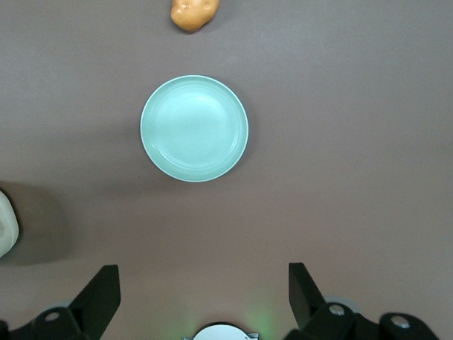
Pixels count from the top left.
Q: How deep is the plate at (194, 120) relative to the fingertips, in the gripper's pointing direction?
A: 39.5 cm.
Q: How far do I shift left or right to line up with the plate at (194, 120)?
A: Left by 4.9 cm.
